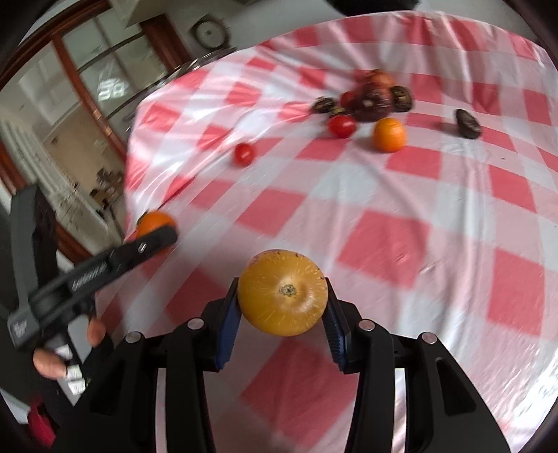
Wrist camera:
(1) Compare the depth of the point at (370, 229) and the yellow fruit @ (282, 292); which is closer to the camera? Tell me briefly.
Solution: Looks like the yellow fruit @ (282, 292).
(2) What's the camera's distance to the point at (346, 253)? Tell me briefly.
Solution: 14.6 centimetres or so.
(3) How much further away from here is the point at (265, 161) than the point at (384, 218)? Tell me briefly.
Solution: 12.9 centimetres behind.
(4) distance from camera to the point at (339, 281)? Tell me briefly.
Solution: I'd estimate 13.4 centimetres.
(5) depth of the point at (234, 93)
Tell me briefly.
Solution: Depth: 33.6 centimetres.
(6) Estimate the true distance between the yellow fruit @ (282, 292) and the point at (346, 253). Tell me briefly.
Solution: It comes to 7.2 centimetres.
